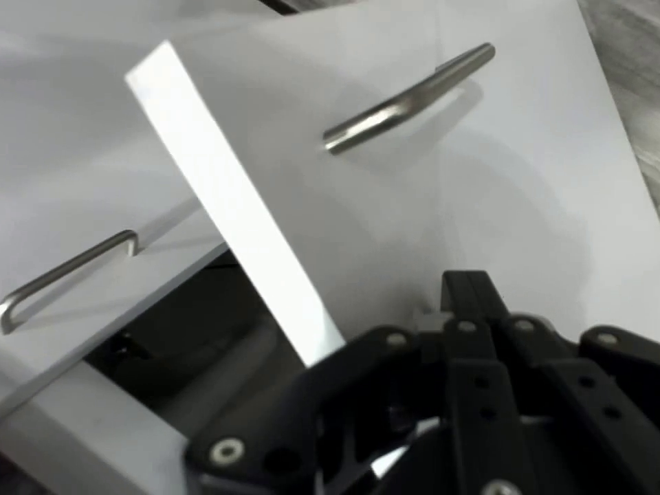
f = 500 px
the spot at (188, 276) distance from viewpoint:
414 mm
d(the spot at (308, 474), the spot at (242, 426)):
15 mm
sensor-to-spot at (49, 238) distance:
393 mm
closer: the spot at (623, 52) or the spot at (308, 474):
the spot at (308, 474)
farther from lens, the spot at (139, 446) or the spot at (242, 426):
the spot at (139, 446)
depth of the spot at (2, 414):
295 mm
